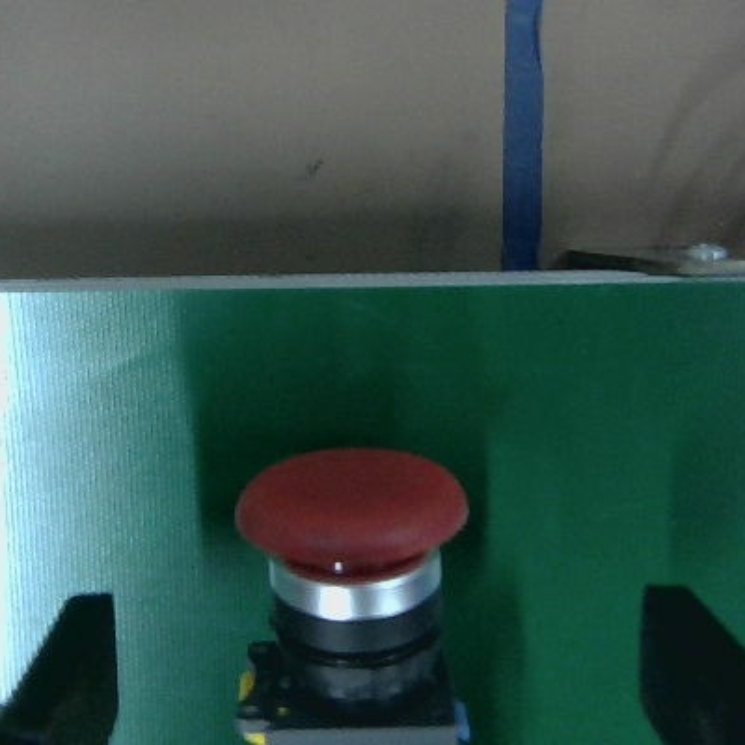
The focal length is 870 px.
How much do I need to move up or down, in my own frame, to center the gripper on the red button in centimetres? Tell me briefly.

Just 2.2cm up.

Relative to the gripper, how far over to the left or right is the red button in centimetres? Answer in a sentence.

I'd say 0.3cm left.

